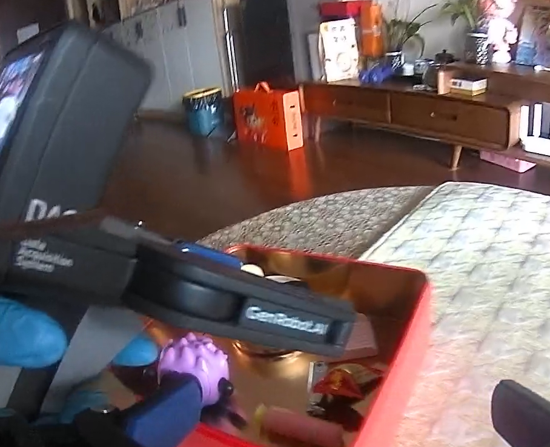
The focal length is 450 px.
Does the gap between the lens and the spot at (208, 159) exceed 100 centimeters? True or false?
true

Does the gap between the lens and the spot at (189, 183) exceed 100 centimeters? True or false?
true

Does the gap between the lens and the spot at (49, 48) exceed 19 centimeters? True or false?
false

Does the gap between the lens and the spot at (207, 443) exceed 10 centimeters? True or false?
true

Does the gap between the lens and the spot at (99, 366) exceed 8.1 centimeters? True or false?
true

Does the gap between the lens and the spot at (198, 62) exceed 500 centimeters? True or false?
false

